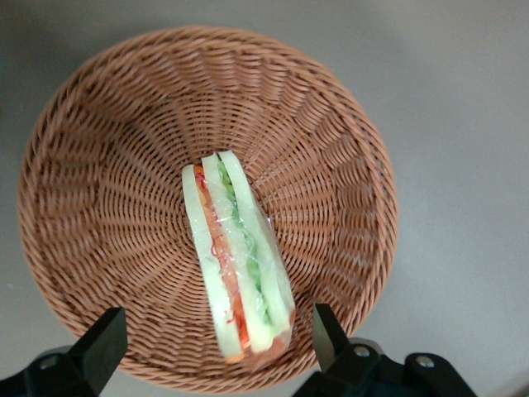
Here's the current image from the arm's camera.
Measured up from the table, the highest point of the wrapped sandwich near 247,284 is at 0.11 m.
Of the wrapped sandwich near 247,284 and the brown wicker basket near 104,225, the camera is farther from the brown wicker basket.
